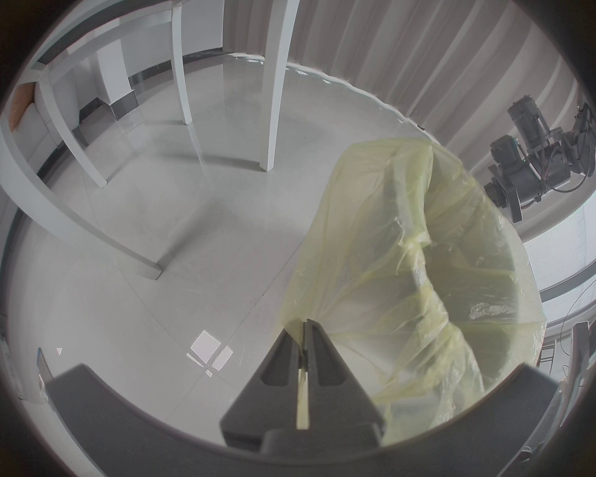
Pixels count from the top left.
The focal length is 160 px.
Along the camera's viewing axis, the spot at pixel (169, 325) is twenty centimetres out.
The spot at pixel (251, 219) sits thirty-one centimetres from the camera.
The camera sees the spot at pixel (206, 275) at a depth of twenty-five centimetres.
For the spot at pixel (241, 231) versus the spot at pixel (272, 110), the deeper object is the spot at pixel (241, 231).
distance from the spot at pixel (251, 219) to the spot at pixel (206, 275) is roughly thirteen centimetres
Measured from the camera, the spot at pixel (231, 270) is twenty-six centimetres away.
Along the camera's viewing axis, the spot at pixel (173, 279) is twenty-three centimetres out.
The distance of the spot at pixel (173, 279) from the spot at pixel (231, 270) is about eleven centimetres.
